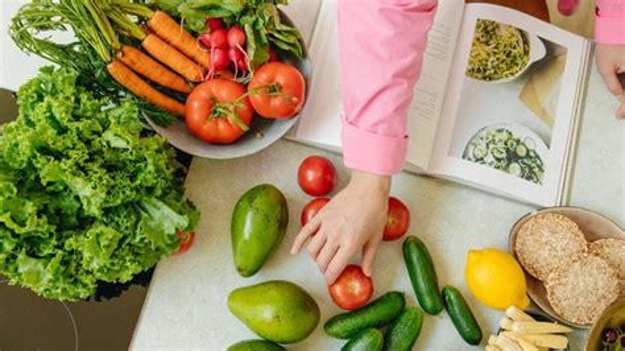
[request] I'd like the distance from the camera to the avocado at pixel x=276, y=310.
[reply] The avocado at pixel x=276, y=310 sits about 50.0 in away.
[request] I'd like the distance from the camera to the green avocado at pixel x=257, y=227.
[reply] The green avocado at pixel x=257, y=227 sits about 51.2 in away.
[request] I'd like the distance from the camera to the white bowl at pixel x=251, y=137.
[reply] The white bowl at pixel x=251, y=137 sits about 53.5 in away.
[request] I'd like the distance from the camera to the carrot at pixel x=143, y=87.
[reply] The carrot at pixel x=143, y=87 sits about 51.8 in away.
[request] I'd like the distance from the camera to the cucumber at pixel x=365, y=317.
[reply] The cucumber at pixel x=365, y=317 sits about 51.2 in away.
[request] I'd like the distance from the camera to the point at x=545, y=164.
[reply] The point at x=545, y=164 sits about 55.6 in away.
